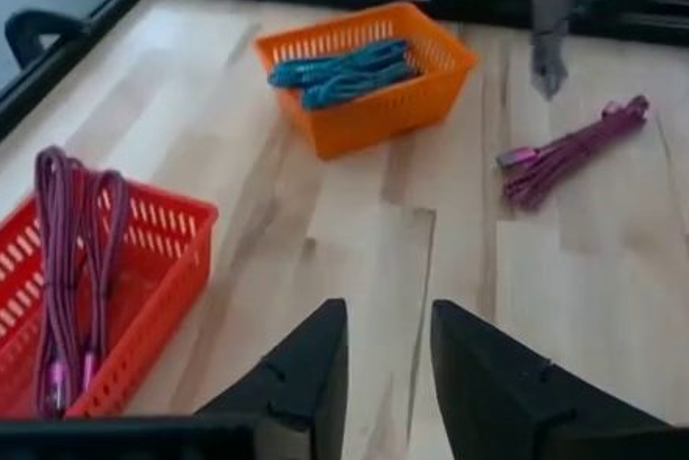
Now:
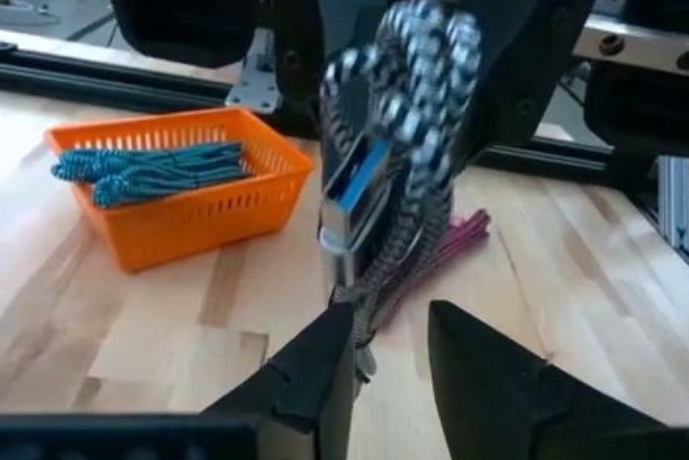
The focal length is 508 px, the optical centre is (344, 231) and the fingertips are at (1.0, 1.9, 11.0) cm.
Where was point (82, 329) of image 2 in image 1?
[296, 204]
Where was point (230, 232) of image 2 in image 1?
[403, 124]
